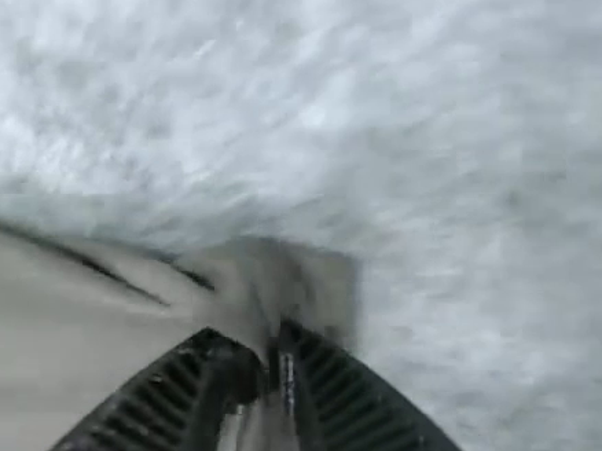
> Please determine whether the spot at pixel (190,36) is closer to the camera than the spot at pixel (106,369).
Yes.
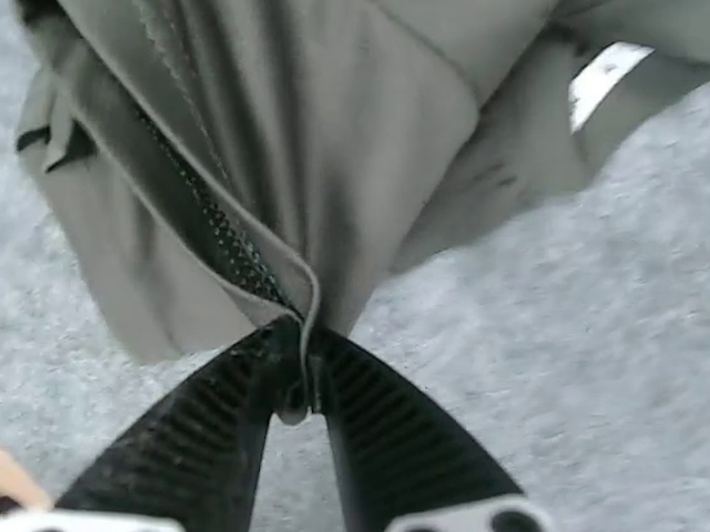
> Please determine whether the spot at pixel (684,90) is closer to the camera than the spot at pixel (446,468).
No.
